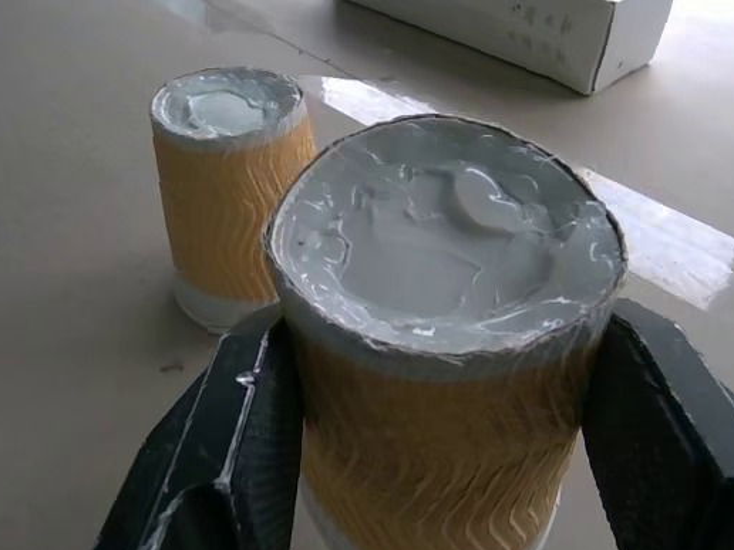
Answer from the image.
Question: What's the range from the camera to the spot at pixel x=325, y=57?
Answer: about 40.3 cm

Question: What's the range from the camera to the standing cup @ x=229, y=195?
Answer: about 18.3 cm

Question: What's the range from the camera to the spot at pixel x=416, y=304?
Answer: about 7.9 cm

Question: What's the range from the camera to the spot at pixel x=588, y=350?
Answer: about 7.8 cm

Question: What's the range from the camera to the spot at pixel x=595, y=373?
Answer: about 8.7 cm

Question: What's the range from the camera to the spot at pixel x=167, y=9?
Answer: about 47.9 cm

